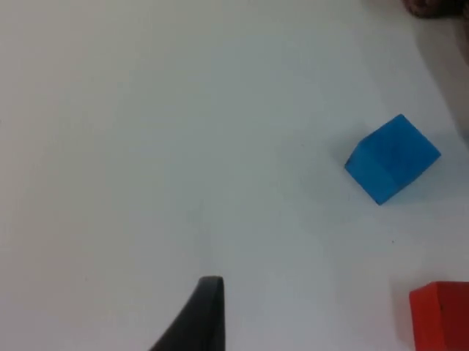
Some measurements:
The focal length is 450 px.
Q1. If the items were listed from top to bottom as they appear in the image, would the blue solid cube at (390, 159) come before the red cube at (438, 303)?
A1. Yes

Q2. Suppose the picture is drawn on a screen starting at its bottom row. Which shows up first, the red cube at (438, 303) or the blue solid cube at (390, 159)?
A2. The red cube

